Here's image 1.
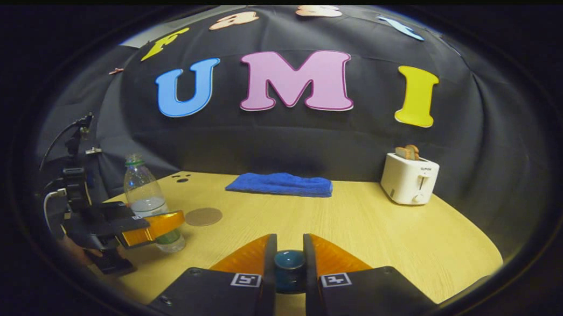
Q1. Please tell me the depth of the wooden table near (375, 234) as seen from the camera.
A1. I'd say 0.303 metres.

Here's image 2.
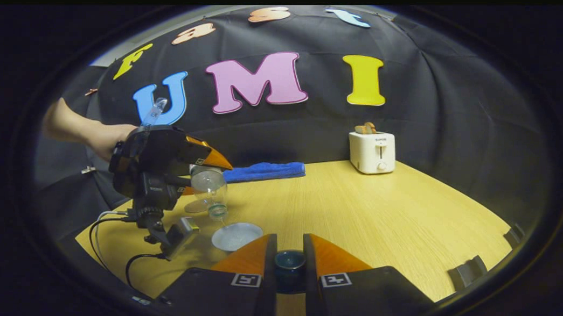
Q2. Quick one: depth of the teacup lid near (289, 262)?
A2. The depth is 0.091 metres.

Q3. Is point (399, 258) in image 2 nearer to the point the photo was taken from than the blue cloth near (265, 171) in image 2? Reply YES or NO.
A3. YES

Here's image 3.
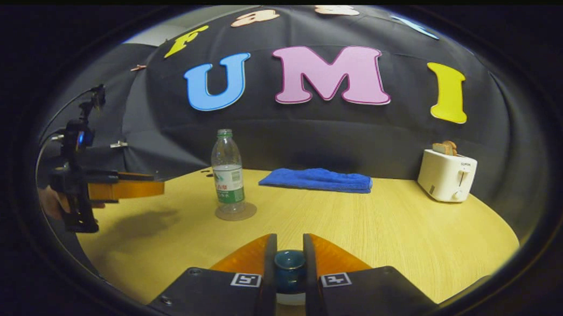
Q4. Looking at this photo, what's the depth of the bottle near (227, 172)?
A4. Its depth is about 0.360 metres.

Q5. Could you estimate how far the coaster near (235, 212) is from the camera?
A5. It's 0.398 metres away.

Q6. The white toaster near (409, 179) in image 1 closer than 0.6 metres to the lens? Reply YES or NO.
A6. YES

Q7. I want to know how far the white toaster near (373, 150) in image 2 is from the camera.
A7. Maybe 0.519 metres.

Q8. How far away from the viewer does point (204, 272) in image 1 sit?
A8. Close to 0.063 metres.

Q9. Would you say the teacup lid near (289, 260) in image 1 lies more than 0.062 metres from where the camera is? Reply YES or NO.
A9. YES

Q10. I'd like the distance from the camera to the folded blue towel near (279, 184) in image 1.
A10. Roughly 0.602 metres from the viewpoint.

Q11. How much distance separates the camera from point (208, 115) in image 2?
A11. Around 0.678 metres.

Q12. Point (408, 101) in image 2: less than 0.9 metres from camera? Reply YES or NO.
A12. YES

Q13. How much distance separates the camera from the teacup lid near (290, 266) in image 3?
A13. 0.086 metres or so.

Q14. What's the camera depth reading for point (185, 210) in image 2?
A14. Somewhere near 0.478 metres.

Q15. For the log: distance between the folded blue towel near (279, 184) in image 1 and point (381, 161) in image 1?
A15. About 0.402 metres apart.

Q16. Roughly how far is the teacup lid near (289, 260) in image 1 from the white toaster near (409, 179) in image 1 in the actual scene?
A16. Around 0.474 metres, point to point.

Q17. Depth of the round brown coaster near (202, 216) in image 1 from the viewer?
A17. 0.410 metres or so.

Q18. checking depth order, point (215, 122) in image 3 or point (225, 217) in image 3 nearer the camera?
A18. It looks like point (225, 217) in image 3 is nearer.

